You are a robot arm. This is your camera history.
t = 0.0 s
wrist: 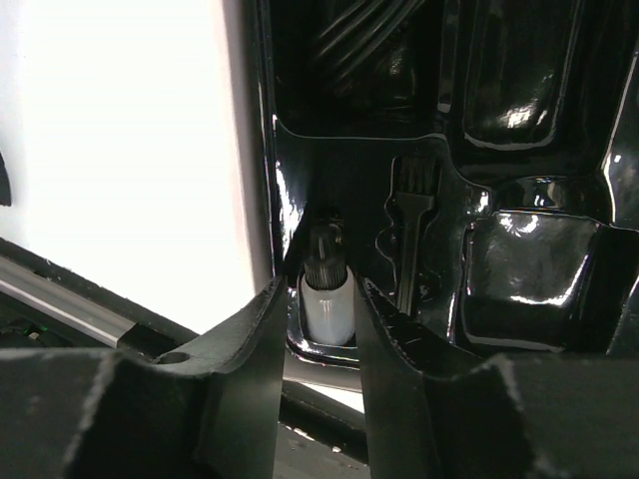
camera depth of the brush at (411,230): 14.2 centimetres
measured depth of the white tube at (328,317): 16.0 centimetres
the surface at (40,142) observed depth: 23.8 centimetres
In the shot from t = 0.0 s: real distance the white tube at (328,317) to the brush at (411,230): 4.9 centimetres
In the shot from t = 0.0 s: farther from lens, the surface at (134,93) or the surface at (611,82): The surface at (134,93)
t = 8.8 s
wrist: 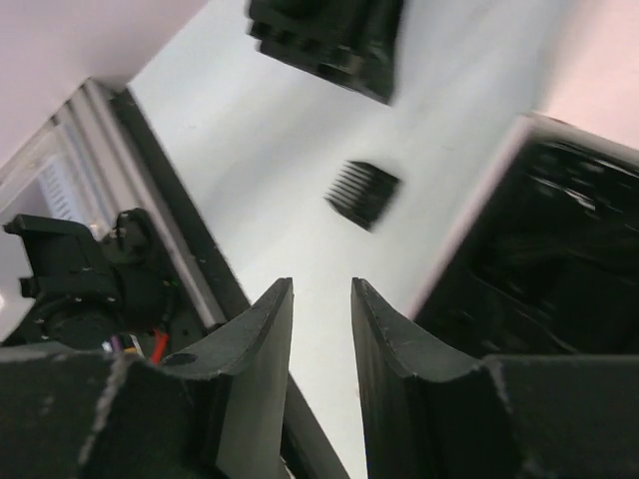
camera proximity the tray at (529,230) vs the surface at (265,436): The surface at (265,436)
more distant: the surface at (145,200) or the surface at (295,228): The surface at (145,200)
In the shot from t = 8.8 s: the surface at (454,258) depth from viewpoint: 25.0 centimetres
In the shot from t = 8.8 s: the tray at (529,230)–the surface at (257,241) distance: 22.6 centimetres
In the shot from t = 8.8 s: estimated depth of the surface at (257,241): 37.0 centimetres
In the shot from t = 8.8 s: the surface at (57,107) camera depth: 49.6 centimetres
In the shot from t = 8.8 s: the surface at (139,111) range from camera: 47.4 centimetres
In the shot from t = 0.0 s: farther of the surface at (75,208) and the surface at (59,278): The surface at (59,278)
